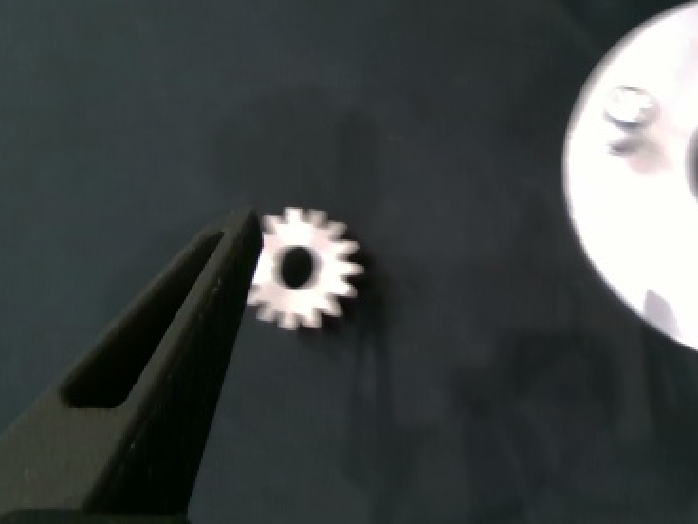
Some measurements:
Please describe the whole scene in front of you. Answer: A dark, smooth surface fills the background, and a small pale gear with a hole in its centre lies on it, slightly covered by your black finger. At the right edge, a white disc with a shiny metallic post on it is partly out of view. The picture is somewhat blurry.
How far is the disc at (640, 221) away from point (243, 479)? (in mm) No need to be exact. Answer: 173mm.
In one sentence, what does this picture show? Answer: A small pale toothed gear and part of a white disc rest on a dark surface, with a black gripper finger reaching in from the lower left.
Compute the depth of the disc at (640, 221) in camera coordinates. (in mm) No need to be exact. Answer: 209mm.
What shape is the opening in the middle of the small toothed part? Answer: Round
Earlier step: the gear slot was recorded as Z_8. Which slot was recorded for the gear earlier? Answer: Z_8
